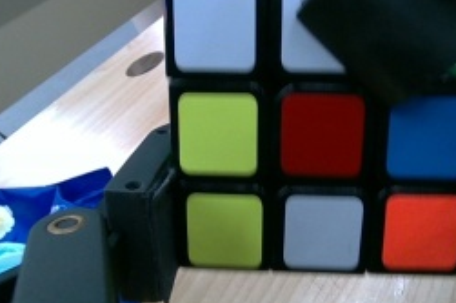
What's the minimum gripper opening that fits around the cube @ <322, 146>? 0.6 in
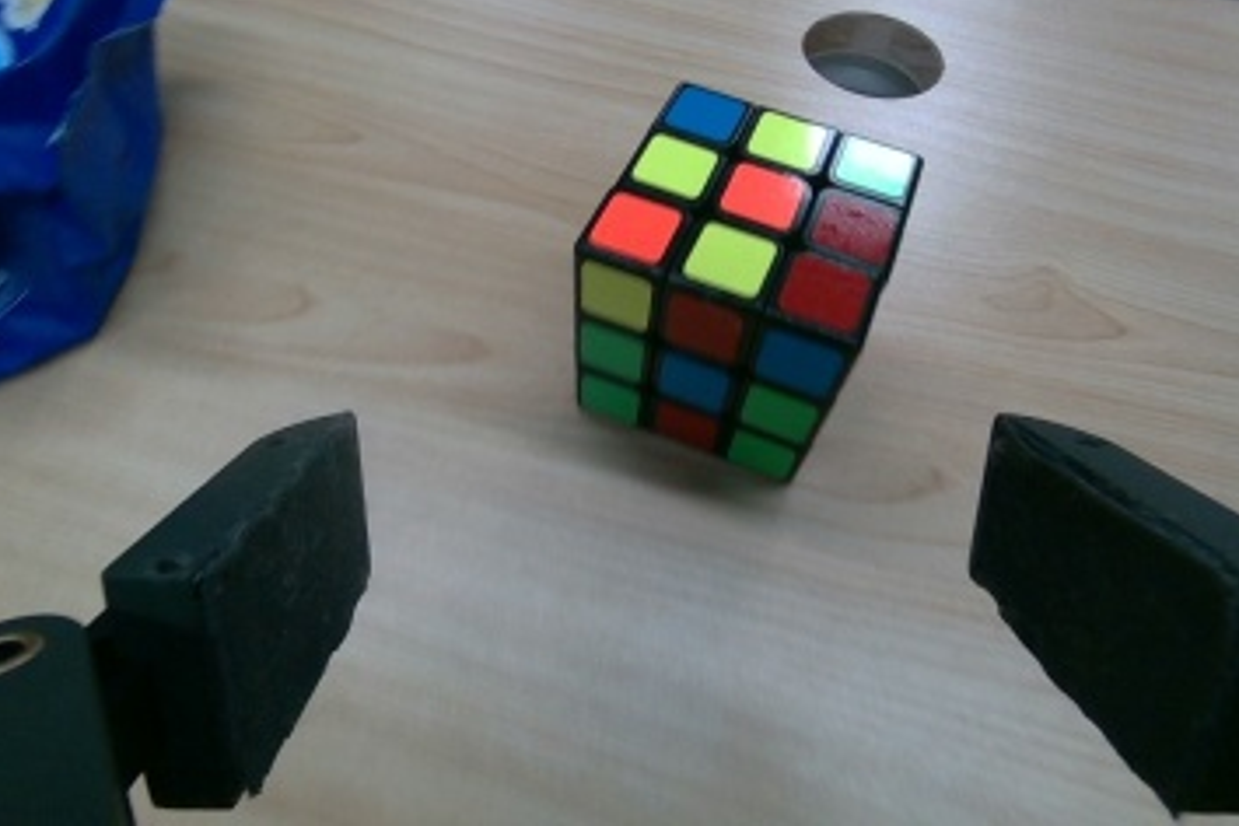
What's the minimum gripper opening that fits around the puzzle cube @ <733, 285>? 2.2 in
